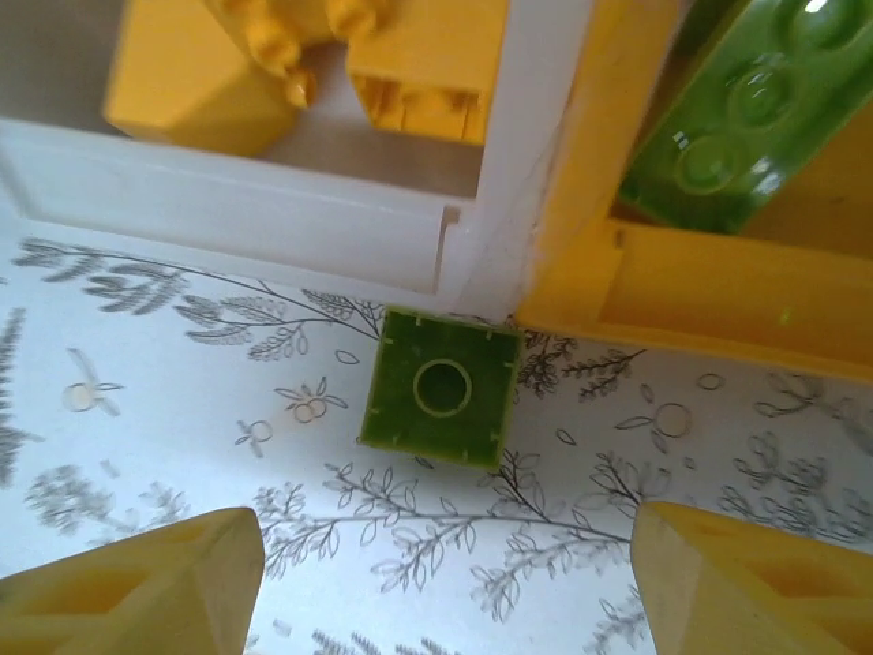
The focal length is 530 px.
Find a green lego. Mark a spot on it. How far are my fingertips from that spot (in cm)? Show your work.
Where the fingertips would meet: at (447, 530), depth ~ 9.3 cm
Green lego: at (444, 375), depth ~ 12.0 cm
Ahead = object depth - fingertip depth = 12.0 - 9.3 = 2.7 cm
Right of the fingertips ~ 0.0 cm
Down from the fingertips ~ -2.5 cm
Distance = sqrt(ahead**2 + right**2 + down**2) = sqrt(2.7**2 + 0.0**2 + (-2.5)**2) = 3.7 cm
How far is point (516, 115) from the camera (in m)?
0.076
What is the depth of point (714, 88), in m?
0.110
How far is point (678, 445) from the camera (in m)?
0.137
